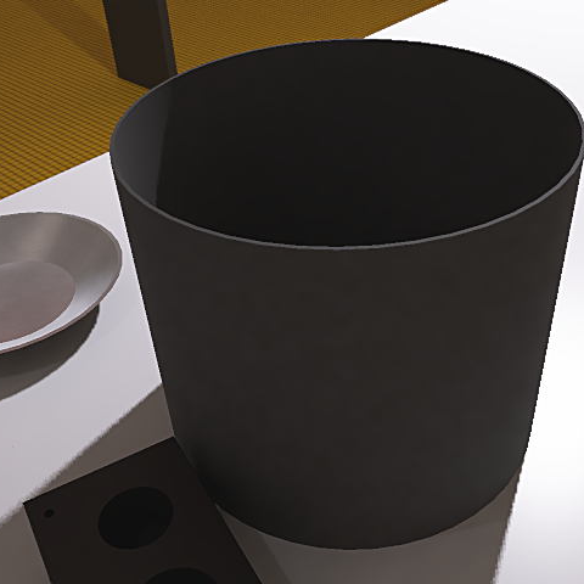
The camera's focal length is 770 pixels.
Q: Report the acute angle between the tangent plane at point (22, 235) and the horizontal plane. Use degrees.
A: 33
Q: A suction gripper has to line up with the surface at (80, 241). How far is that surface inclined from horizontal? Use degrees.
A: 33
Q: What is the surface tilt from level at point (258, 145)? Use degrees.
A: 90
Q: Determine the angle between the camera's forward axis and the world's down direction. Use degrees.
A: 53
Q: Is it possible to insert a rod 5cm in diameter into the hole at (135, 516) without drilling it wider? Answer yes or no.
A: no
